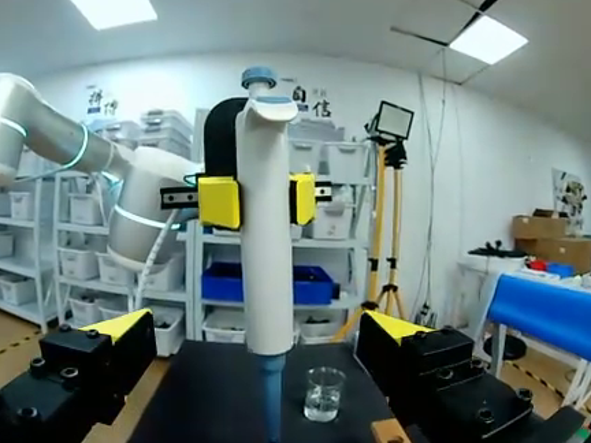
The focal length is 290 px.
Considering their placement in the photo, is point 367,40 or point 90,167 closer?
point 90,167

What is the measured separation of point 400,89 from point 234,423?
115.16 inches

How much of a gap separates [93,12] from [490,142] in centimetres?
405.8

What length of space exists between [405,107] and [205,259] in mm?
2303

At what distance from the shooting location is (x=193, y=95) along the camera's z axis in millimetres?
2281

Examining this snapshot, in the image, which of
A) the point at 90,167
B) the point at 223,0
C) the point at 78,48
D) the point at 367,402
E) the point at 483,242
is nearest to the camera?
the point at 367,402

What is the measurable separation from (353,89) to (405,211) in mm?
1214

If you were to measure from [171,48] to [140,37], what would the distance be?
343 millimetres

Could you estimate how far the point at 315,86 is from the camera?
2.413 metres

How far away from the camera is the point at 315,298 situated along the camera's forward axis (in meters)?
1.819

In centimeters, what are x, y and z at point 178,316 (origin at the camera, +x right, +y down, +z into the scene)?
(-82.0, 69.1, 186.7)

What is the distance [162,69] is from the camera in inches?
88.05

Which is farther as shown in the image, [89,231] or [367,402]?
[89,231]

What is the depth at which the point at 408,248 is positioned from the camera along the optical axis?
2522 millimetres

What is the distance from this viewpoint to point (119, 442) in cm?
86.1

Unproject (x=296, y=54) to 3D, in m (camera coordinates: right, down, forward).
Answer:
(0.047, -1.566, 2.391)

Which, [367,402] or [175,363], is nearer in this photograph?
[367,402]

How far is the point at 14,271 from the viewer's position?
156.6 cm

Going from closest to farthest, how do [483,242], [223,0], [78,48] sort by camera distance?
[223,0]
[78,48]
[483,242]

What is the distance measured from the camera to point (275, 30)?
2036mm

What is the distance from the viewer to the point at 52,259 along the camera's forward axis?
1.955 m

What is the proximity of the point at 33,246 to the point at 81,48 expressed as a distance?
6.817 ft

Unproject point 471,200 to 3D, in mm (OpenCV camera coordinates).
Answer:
(1866, -204, 2635)
